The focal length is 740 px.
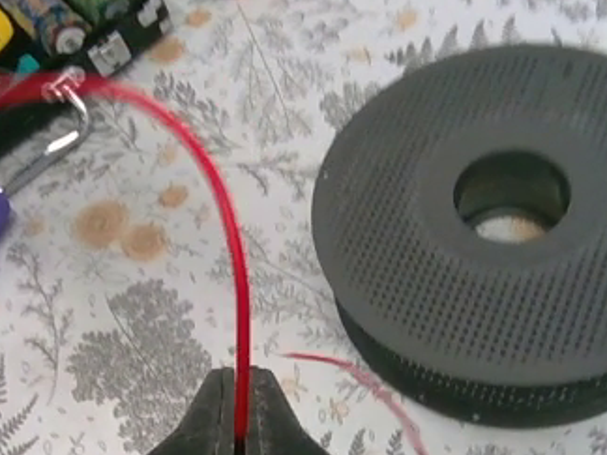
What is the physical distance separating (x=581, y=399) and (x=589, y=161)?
11.7cm

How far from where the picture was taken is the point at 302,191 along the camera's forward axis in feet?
1.577

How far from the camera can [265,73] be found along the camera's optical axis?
1.791ft

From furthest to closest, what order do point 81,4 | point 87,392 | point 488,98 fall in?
point 81,4 → point 87,392 → point 488,98

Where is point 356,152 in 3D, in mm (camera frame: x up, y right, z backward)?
(40, 28, -404)

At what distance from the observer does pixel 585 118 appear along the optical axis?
38.5 cm

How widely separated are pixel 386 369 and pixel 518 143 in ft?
0.445

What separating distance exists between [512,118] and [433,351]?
0.136 m

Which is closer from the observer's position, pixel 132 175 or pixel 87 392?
pixel 87 392

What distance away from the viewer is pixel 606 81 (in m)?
0.395

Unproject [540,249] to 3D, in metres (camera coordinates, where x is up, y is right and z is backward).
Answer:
(-0.011, 0.110, -0.350)

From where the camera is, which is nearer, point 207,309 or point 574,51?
point 574,51

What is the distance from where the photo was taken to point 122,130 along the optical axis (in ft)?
1.795

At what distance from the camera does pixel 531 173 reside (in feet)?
1.285

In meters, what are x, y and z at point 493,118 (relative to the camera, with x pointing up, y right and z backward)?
(0.056, 0.098, -0.397)

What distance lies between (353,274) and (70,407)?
19.7 cm

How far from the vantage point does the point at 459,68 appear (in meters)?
0.421

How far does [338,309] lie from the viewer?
1.404 ft

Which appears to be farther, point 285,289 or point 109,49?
point 109,49

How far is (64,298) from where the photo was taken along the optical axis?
1.556 feet

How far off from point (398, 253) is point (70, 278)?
9.23 inches

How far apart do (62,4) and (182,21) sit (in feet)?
0.309

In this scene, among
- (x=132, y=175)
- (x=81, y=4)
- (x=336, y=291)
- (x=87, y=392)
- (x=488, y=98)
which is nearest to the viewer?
(x=336, y=291)
